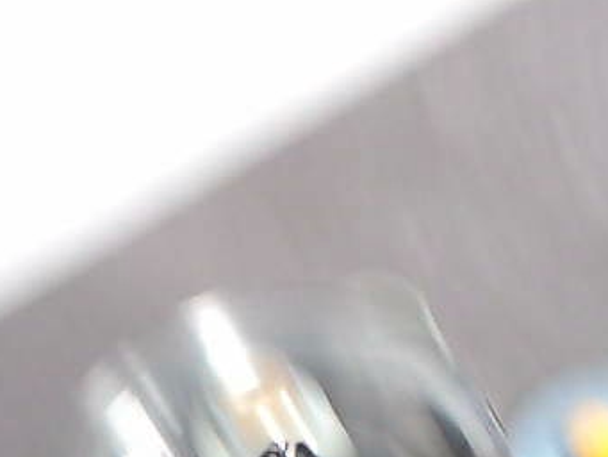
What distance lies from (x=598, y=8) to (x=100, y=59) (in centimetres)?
62.2

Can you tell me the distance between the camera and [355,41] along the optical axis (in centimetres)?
100.0

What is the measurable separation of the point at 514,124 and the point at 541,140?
4.2 centimetres

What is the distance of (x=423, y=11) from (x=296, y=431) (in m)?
0.773

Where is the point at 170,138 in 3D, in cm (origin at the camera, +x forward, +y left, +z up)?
(88.8, 14.5, 9.7)

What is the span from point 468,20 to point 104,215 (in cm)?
53.7

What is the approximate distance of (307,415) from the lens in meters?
0.405

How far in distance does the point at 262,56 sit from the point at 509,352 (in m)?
0.455

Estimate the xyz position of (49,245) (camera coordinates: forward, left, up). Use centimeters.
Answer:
(83.8, 26.5, -1.8)

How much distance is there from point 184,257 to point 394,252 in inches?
8.14

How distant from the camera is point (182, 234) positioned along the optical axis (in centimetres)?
82.6

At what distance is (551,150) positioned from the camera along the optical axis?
0.840 m

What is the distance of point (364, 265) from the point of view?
748 millimetres

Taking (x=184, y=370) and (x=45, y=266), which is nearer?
(x=184, y=370)

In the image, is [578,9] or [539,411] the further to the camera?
[578,9]

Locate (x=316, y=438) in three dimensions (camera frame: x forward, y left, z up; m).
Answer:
(0.401, -0.006, -0.106)

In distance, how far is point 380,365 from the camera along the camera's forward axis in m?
0.484

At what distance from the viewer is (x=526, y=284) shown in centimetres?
69.5

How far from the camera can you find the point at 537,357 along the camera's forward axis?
628mm

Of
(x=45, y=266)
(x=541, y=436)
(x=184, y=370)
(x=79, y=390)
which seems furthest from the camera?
(x=45, y=266)

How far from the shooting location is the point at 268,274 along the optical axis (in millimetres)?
759

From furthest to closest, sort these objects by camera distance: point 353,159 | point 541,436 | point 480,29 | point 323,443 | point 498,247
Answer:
point 480,29, point 353,159, point 498,247, point 541,436, point 323,443
